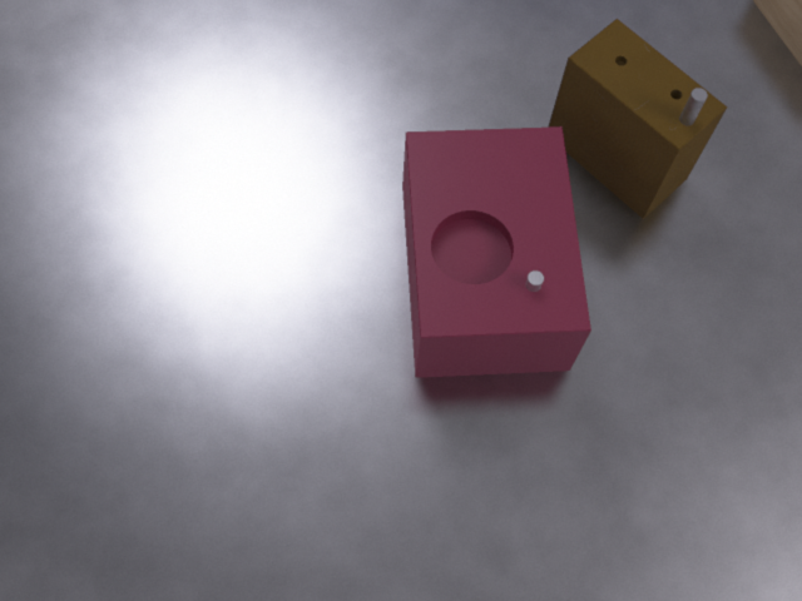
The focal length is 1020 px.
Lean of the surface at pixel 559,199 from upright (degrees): 90
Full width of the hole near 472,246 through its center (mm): 41
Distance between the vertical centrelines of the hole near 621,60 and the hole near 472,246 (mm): 129
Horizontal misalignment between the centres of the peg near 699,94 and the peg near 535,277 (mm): 118
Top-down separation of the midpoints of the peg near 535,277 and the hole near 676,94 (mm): 127
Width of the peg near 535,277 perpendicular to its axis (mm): 8
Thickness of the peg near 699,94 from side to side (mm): 8
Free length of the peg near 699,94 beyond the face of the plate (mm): 22
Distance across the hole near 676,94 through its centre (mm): 6
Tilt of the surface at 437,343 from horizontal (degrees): 90
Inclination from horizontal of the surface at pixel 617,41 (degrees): 0
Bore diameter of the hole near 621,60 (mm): 6
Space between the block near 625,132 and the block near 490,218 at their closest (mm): 24
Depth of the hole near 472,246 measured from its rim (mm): 9
